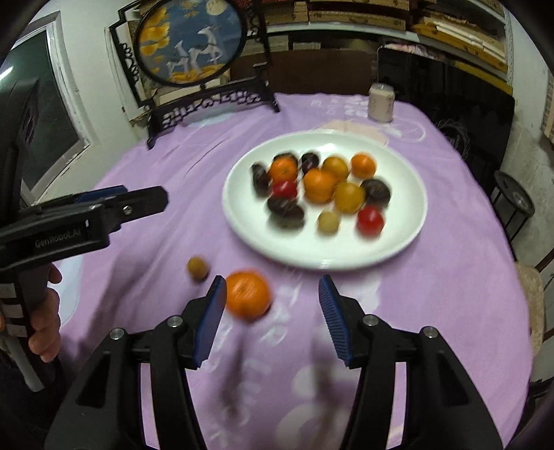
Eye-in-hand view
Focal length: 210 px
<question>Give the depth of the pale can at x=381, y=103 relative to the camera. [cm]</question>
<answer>Close to 38.6 centimetres.</answer>
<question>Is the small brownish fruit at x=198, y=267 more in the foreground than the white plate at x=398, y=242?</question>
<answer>nope</answer>
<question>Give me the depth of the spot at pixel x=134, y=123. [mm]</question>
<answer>About 1156 millimetres from the camera.</answer>
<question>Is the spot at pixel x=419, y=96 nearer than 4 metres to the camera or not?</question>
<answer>yep</answer>
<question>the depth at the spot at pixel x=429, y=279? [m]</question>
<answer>About 0.174 metres.</answer>
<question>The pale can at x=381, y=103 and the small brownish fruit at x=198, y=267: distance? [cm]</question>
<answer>They're about 49.3 centimetres apart.</answer>
